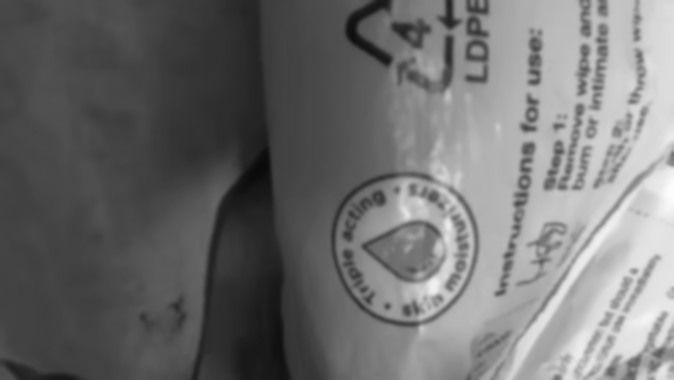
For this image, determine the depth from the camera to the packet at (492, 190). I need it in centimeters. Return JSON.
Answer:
{"answer_cm": 7.4}
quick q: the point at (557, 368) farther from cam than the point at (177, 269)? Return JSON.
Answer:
{"answer": false}
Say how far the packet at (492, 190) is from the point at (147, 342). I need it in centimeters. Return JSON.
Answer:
{"answer_cm": 7.6}
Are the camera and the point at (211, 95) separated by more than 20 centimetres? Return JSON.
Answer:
{"answer": false}
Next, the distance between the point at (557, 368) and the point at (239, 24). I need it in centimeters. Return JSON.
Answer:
{"answer_cm": 7.1}
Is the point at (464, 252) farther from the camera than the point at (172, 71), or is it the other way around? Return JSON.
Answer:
{"answer": "point at (172, 71)"}
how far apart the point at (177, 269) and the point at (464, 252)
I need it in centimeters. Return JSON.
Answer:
{"answer_cm": 6.4}
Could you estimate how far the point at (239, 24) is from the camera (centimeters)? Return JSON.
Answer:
{"answer_cm": 11.2}
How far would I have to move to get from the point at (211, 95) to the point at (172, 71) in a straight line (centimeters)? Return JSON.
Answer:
{"answer_cm": 0.7}
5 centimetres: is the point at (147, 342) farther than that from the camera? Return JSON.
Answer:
{"answer": true}
